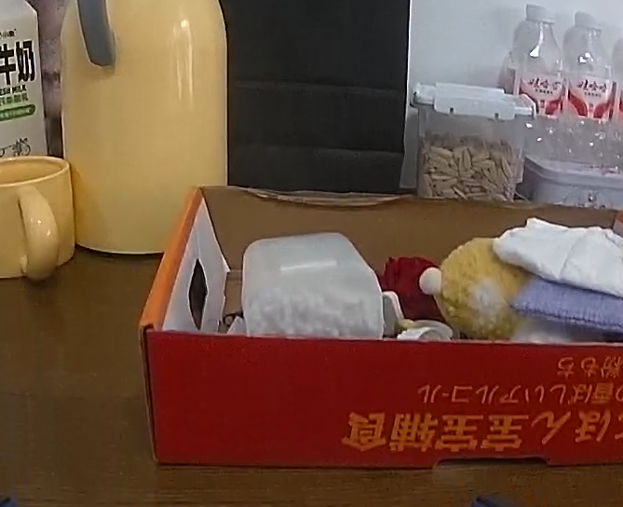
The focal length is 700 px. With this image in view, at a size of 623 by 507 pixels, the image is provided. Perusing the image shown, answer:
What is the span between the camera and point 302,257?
1.115 feet

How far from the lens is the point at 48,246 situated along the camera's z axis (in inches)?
18.17

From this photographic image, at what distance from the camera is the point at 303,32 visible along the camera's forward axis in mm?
641

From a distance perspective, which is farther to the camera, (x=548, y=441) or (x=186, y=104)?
(x=186, y=104)

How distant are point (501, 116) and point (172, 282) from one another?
414 millimetres

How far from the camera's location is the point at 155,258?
549 millimetres

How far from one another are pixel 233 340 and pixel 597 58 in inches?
25.23

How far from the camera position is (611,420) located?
1.006 ft

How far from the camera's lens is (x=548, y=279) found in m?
0.357

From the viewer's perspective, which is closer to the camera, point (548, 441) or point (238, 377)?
point (238, 377)

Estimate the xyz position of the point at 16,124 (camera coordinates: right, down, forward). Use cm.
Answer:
(-27.1, -12.5, 59.9)

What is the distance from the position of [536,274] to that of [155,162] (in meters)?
0.306

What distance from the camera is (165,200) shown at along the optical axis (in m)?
0.542

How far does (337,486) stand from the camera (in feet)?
0.983

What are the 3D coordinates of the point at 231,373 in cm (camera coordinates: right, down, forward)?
(-3.3, 5.0, 28.5)

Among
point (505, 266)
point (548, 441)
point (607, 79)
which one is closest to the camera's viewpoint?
point (548, 441)

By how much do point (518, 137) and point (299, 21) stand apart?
0.235 m

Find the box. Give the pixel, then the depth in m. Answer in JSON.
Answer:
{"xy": [463, 403], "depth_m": 0.297}
